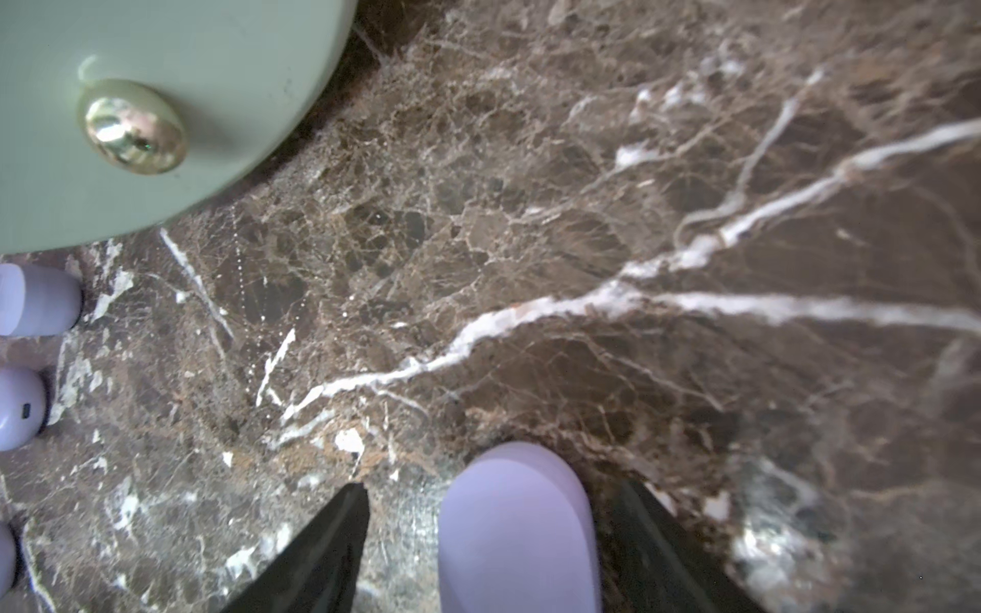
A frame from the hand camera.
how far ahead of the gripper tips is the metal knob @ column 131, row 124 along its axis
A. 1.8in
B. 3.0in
A. 1.8in
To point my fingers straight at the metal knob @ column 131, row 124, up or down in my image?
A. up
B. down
A. up
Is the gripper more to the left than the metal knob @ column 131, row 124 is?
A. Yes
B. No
B. No
